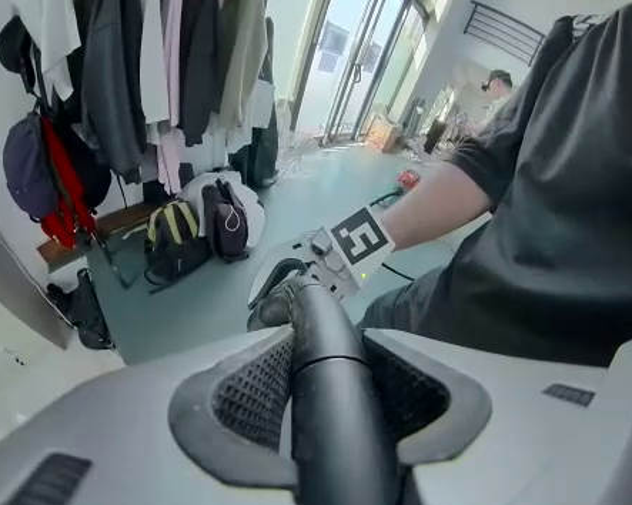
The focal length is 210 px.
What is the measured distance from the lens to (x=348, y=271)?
265 mm

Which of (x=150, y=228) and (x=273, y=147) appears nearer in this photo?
(x=150, y=228)

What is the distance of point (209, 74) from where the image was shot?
0.64m

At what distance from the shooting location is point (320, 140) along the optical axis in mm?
2748

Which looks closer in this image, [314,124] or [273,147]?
[273,147]

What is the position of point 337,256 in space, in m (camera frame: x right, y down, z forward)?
(0.026, 0.005, 0.262)

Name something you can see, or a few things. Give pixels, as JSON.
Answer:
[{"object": "vacuum cleaner hose", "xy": [330, 464]}]

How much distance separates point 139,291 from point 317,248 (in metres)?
1.27

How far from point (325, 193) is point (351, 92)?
163.7 cm

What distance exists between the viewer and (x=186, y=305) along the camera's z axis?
1082 mm

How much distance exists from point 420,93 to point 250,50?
4.28 m

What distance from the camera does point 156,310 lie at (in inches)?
39.82

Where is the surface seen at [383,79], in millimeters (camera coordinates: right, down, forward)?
(1062, -2764, 2710)

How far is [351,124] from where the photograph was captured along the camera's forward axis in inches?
121.34

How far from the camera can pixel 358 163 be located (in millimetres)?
2819

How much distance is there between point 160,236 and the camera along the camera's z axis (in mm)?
968

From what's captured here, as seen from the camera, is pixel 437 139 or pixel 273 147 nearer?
pixel 273 147

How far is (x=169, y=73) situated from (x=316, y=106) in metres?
2.10
